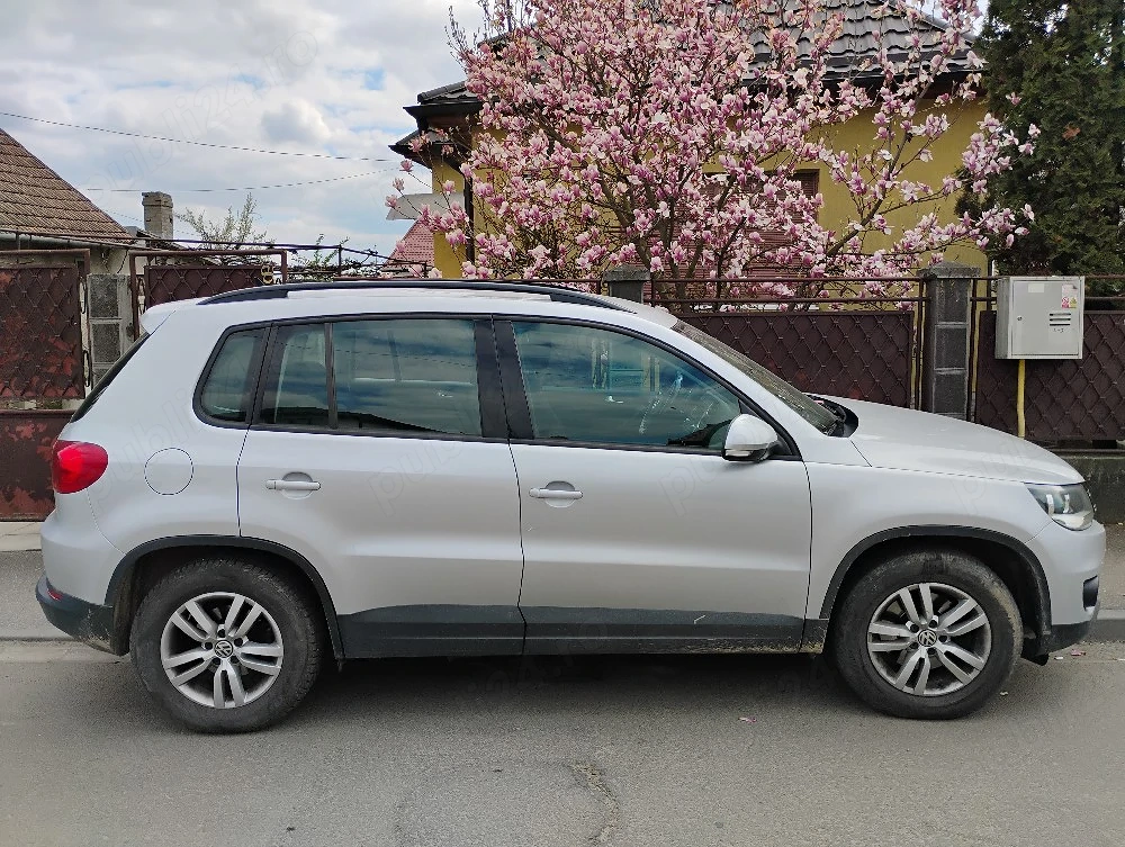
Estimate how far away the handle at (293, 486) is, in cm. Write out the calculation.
Opposite edges: (265, 484), (320, 487)
Actual size ≈ 19.9 cm
Apparent size = √((320 − 265)² + (487 − 484)²) = 55 px
Focal length ≈ 910 px
Distance from the camera = focal length × actual size / apparent size = 910 × 19.9 / 55 = 329.3 cm
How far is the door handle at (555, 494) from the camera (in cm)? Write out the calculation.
Opposite edges: (528, 493), (582, 496)
Actual size ≈ 19.6 cm
Apparent size = √((582 − 528)² + (496 − 493)²) = 54 px
Distance from the camera = focal length × actual size / apparent size = 910 × 19.6 / 54 = 330.3 cm
